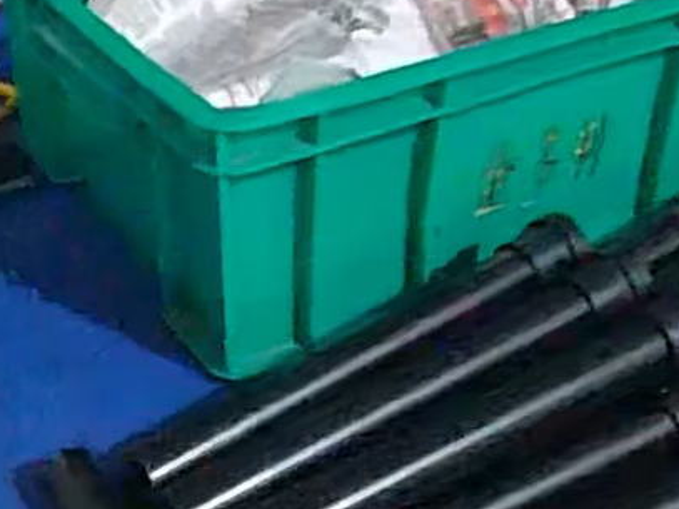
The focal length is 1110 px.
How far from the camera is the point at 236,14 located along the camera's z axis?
2.202ft

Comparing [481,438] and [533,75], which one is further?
[533,75]

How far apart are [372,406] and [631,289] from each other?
0.134 m

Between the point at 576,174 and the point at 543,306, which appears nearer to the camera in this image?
the point at 543,306

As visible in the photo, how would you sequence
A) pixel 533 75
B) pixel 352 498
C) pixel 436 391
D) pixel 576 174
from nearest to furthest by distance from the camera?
1. pixel 352 498
2. pixel 436 391
3. pixel 533 75
4. pixel 576 174

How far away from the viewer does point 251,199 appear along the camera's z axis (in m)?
0.486

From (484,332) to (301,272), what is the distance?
0.090m

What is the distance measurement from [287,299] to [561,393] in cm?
13.5

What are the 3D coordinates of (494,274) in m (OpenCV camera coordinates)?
(0.071, 0.009, 0.533)

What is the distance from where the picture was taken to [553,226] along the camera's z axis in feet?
1.821

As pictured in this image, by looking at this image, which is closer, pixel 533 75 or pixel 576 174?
pixel 533 75

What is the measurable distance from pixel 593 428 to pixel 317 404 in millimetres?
113

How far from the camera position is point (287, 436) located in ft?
1.462

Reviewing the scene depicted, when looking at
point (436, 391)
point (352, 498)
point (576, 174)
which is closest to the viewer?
point (352, 498)

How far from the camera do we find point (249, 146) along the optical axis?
1.533ft

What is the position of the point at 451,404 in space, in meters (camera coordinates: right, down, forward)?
(0.045, 0.061, 0.464)

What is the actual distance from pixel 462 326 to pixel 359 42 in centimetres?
15.2

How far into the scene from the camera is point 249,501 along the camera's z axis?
0.422m

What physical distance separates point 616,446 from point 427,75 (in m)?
0.175

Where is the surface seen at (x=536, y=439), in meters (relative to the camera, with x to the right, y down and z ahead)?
(0.078, 0.074, 0.463)

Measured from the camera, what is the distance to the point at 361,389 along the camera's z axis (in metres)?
0.469

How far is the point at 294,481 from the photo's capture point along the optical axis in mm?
430

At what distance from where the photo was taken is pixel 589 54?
0.554m
